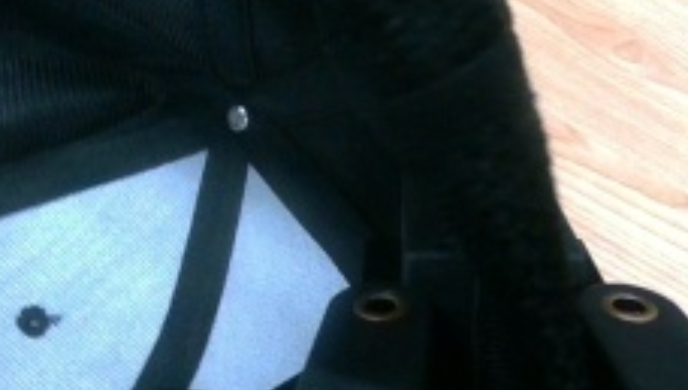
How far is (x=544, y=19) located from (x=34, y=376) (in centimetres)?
22.9

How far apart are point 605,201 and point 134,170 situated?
6.37 inches

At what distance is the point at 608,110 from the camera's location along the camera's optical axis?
10.00 inches

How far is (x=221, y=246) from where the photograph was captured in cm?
20.3

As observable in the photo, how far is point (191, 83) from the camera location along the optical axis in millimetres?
201

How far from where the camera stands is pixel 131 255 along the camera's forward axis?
20.0 centimetres

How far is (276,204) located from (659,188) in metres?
0.143

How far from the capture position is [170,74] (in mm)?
200

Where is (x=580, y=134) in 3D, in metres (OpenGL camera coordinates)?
(0.092, 0.023, -0.247)

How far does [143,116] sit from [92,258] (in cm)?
4.5

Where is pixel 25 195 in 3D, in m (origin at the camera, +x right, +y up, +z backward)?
(-0.093, 0.000, -0.202)

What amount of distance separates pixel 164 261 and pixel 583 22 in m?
0.200

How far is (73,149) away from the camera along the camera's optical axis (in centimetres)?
20.5

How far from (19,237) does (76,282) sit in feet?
0.074

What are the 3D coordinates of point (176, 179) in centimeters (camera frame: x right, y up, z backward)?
(-5.1, 0.5, -20.9)

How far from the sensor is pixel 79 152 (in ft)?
0.672

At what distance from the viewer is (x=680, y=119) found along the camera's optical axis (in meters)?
0.257

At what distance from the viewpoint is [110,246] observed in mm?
201
